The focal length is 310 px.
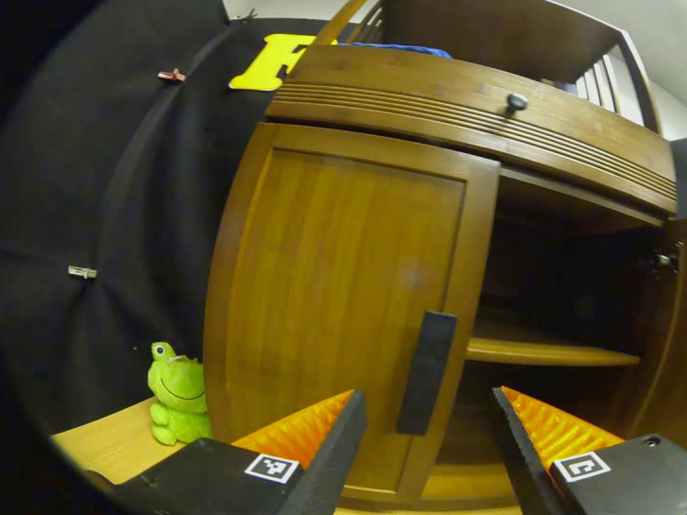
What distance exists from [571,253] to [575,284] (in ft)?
0.276

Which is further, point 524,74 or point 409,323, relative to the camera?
point 524,74

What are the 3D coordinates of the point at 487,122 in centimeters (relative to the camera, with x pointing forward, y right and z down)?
(28.0, 15.2, -17.5)

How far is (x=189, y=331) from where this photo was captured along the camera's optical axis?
31.67 inches

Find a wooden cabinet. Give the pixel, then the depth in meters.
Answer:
[388, 284], 0.291 meters

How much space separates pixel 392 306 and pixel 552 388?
0.468m

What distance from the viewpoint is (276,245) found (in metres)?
0.313

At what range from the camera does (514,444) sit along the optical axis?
8.1cm

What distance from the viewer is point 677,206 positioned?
213 mm

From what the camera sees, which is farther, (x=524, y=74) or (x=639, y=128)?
(x=524, y=74)

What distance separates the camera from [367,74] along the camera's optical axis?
12.21 inches

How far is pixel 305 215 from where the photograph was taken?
0.309m

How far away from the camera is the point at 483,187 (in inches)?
10.84

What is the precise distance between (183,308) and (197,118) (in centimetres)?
65.0

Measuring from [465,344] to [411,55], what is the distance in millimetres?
404

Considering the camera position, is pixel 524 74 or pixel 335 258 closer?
pixel 335 258

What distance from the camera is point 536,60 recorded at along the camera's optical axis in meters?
0.518

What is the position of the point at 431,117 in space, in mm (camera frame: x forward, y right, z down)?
(291, 88, -176)
